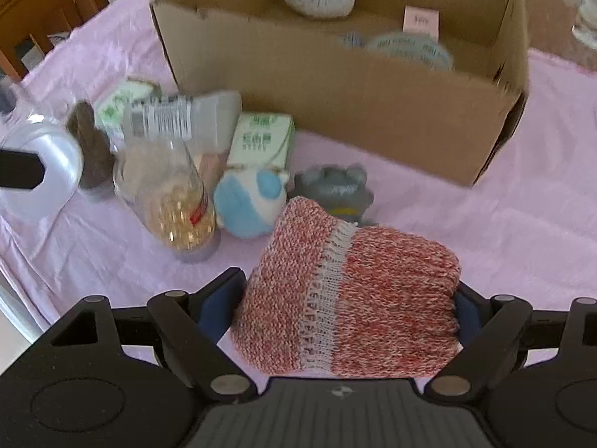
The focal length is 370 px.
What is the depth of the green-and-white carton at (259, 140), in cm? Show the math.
True size: about 4.5 cm
Edges: (232, 140), (290, 142)
Apparent size = sqrt((290 - 232)^2 + (142 - 140)^2) = 58 px
Depth = focal length * true size / apparent size = 370 * 4.5 / 58 = 28.7 cm
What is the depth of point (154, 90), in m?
0.319
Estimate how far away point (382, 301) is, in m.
0.110
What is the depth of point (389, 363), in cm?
10.4
